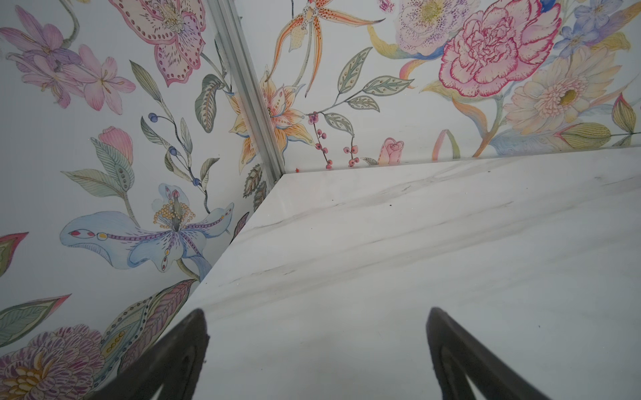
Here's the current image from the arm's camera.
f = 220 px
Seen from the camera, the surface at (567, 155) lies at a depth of 35.4 cm.
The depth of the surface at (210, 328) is 24.6 cm.
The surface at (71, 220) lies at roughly 23.4 cm from the camera.
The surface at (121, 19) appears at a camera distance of 27.9 cm.
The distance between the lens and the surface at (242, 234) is 37.5 cm.
